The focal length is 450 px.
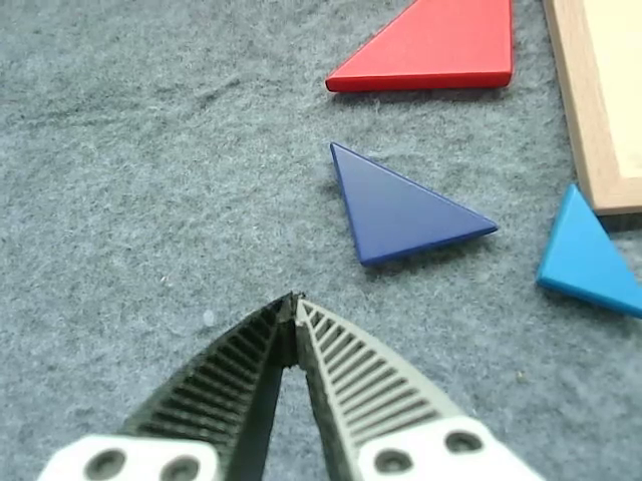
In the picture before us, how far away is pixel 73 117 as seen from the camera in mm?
208

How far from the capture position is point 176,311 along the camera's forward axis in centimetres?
17.3

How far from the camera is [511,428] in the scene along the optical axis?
14.0cm

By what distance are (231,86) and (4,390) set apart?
0.504 ft

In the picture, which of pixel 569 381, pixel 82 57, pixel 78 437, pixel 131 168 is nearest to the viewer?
pixel 569 381

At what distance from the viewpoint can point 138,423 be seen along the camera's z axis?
83 mm

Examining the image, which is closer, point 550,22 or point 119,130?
point 550,22

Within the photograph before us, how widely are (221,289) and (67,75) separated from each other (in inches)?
5.28

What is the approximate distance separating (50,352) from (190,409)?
4.87 inches

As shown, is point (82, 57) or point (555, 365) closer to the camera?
point (555, 365)

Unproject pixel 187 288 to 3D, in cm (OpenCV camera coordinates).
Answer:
(-5.1, 1.8, 17.4)

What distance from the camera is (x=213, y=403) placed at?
0.293ft

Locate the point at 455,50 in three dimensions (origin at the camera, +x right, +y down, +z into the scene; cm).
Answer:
(5.0, -7.0, 16.7)

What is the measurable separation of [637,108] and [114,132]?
204 millimetres

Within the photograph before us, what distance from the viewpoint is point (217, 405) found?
8.9 centimetres

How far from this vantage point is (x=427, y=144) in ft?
0.553

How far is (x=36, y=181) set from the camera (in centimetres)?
20.4

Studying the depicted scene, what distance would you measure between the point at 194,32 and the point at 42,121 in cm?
8.2

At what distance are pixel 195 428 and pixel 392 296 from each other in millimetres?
90

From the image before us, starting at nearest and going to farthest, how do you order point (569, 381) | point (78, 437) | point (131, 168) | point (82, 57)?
point (569, 381) < point (78, 437) < point (131, 168) < point (82, 57)

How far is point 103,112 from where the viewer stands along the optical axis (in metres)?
0.204

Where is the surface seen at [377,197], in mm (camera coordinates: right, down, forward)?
(20, -15, 157)

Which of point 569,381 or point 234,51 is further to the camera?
point 234,51
